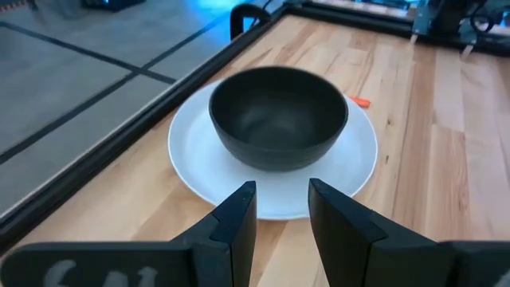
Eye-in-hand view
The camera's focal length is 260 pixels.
Laterally, the plate at [281, 187] lies away from the gripper tips by 1.6 centimeters right.
From where the picture was taken, the plate at [281, 187] is about 28.8 centimeters away.
